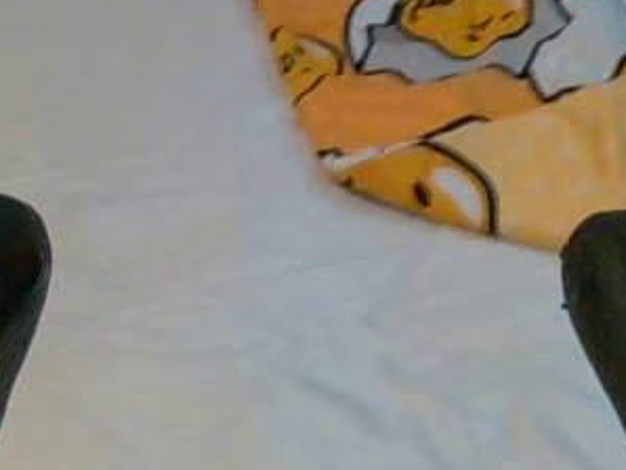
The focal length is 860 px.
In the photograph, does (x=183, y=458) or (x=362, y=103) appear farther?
(x=362, y=103)

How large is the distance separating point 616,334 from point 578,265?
1.0cm

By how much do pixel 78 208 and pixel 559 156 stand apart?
312 millimetres

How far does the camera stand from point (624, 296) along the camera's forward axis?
0.09 metres

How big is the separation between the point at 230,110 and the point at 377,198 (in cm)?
17.3

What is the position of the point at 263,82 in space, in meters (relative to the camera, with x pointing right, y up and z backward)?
(-0.039, 0.118, -0.660)

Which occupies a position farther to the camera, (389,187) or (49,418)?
(389,187)

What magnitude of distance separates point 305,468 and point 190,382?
83mm

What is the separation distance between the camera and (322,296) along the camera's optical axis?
1.551ft

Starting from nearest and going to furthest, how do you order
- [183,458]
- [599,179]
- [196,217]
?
[183,458], [599,179], [196,217]

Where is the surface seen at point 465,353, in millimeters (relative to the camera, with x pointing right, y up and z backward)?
(72, -57, -426)

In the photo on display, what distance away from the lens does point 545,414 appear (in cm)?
39.3

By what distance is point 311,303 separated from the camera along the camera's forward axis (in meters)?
0.47

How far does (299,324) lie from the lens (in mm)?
461

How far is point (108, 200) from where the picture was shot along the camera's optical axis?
1.904ft

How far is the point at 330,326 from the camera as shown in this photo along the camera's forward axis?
0.46 metres

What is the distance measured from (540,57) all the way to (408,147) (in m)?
0.14

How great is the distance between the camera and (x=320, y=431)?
40.8 cm

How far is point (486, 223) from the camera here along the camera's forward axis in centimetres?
48.2

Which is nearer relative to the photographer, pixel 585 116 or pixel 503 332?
pixel 503 332

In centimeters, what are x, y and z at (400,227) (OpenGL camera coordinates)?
(4.9, 0.5, -50.4)

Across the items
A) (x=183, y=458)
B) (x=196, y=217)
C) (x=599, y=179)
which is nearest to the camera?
(x=183, y=458)

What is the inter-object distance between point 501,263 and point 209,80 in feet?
1.03
